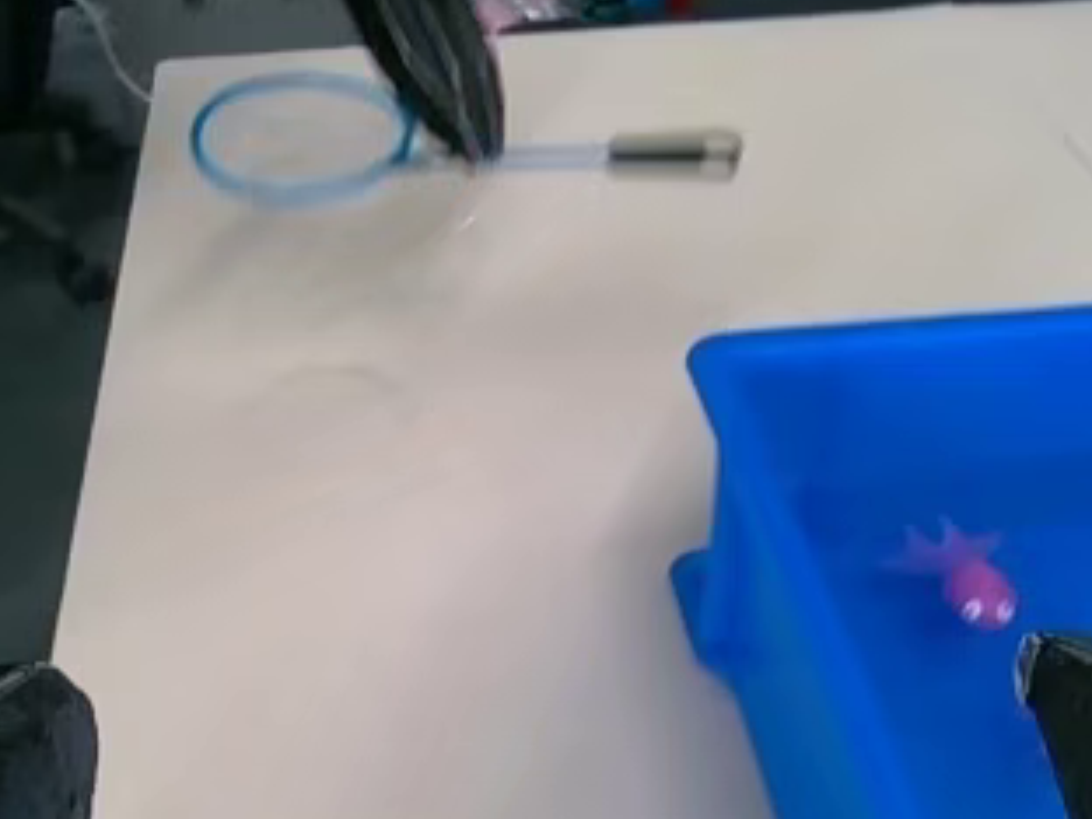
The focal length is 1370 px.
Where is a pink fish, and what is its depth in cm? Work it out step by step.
Position in the image: (978, 589)
Endpoints: (912, 529), (1017, 605)
Size in pixels = sqrt((1017 - 912)^2 + (605 - 529)^2) = 130 px
Actual size: about 3.3 cm
Distance from the camera = focal length * actual size / size in pixels = 1370 * 3.3 / 130 = 34.8 cm
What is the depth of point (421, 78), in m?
0.411
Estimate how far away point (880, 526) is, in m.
0.354
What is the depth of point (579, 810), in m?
0.322
